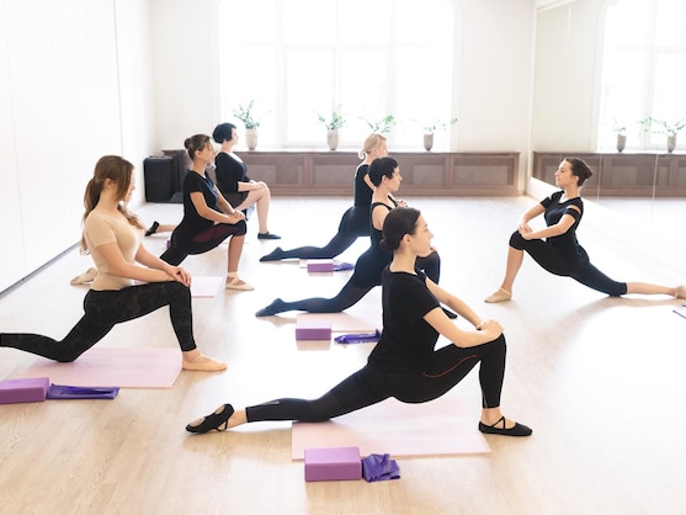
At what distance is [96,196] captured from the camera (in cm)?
384

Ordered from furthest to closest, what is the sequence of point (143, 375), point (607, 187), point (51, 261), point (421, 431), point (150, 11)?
point (150, 11), point (607, 187), point (51, 261), point (143, 375), point (421, 431)

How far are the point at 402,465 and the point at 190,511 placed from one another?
807 millimetres

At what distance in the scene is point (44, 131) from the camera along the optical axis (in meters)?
6.28

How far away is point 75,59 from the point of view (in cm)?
716

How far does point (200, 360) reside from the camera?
4.09 m

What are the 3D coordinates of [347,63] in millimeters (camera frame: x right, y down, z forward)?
(64, -2511, 10704)

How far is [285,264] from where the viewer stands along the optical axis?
259 inches

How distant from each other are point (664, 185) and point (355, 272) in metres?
3.34

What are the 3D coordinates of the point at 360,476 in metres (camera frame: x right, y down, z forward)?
(0.06, 0.79, 3.00)

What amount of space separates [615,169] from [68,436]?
589 centimetres

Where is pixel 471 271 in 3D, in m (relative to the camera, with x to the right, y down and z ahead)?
(0.98, 0.11, 6.31)

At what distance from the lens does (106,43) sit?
325 inches

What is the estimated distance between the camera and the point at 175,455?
3.19 m

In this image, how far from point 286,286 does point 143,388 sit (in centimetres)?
211

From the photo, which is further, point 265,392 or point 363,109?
point 363,109

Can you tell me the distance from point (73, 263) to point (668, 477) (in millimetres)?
4887

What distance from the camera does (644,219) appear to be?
7159 millimetres

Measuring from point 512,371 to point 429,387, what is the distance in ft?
3.66

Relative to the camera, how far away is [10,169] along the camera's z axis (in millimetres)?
5598

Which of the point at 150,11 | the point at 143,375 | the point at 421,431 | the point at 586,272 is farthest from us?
the point at 150,11

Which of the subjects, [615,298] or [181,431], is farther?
[615,298]

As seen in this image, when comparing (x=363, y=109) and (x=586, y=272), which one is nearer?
(x=586, y=272)
